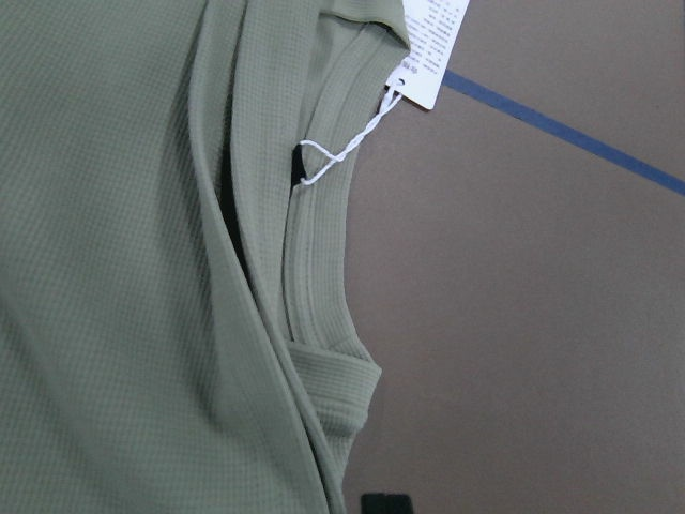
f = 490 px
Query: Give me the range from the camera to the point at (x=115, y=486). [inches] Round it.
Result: 6 inches.
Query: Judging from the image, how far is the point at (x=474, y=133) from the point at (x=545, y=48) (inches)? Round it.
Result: 3 inches.
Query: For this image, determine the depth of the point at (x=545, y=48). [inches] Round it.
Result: 12 inches.
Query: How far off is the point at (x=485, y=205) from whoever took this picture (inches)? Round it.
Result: 10 inches.
